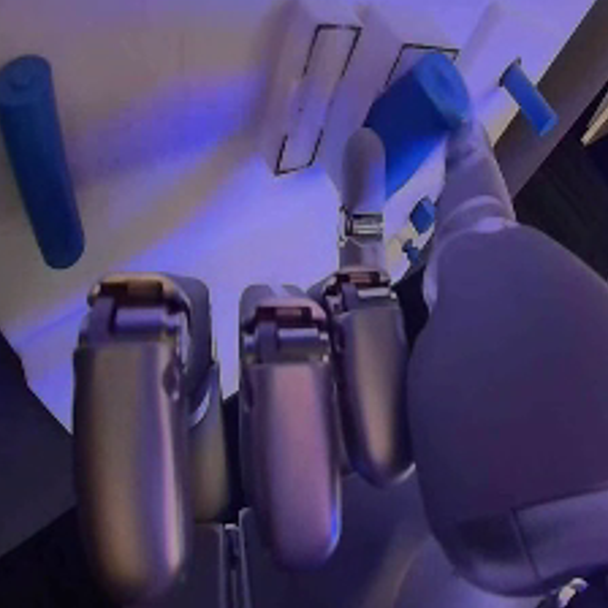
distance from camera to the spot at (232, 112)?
12.0cm.
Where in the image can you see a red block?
Not in view.
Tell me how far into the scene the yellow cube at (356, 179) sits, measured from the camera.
No yellow cube visible.
